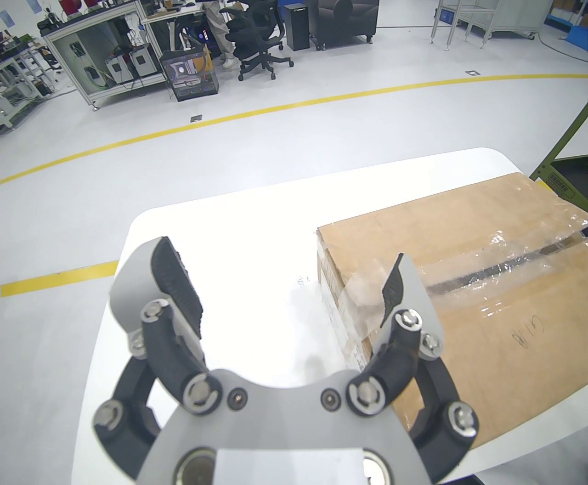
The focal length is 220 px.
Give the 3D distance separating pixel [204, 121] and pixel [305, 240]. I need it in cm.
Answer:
218.1 cm
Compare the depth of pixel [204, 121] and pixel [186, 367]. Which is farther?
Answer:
pixel [204, 121]
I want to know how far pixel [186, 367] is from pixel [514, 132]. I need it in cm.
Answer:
259.4 cm
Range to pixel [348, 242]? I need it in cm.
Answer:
26.1 cm
